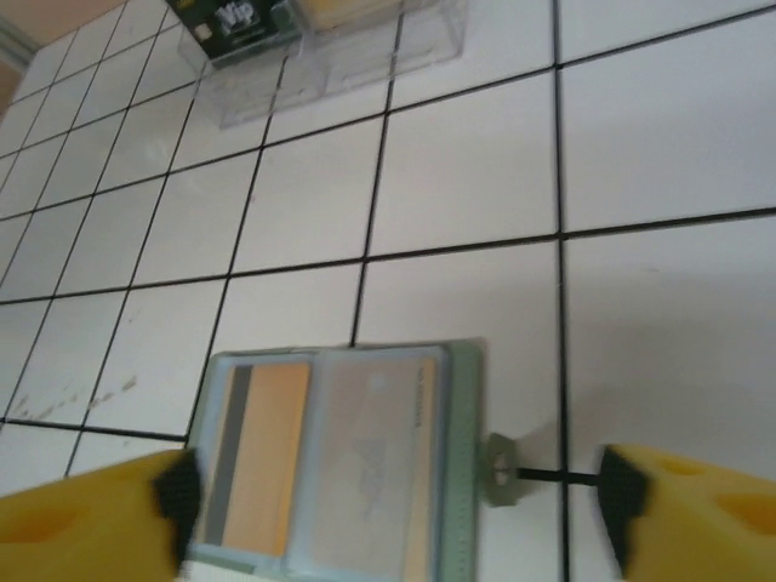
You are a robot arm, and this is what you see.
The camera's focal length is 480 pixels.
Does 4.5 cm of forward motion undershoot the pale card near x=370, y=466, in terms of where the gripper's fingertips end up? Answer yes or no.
Yes.
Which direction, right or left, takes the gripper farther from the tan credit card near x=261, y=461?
right
